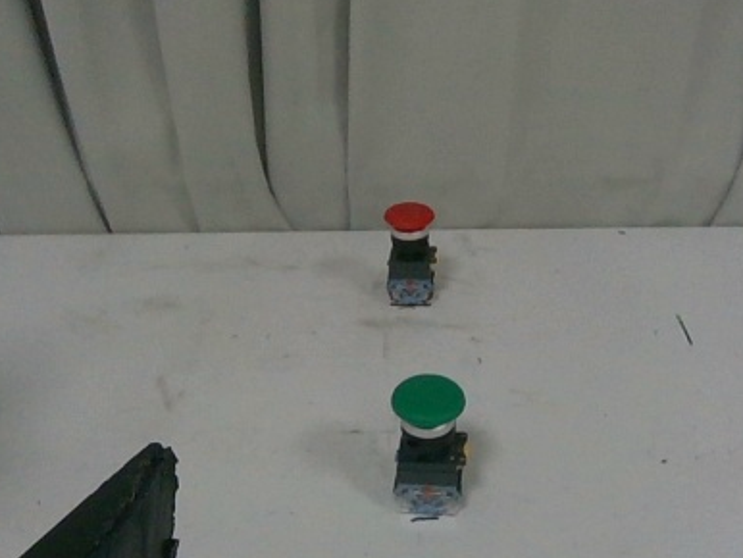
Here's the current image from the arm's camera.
Question: How deep is the green button relative to the fingertips, in the gripper's pointing direction?
[1] 23.4 centimeters [2] 10.7 centimeters
Answer: 1

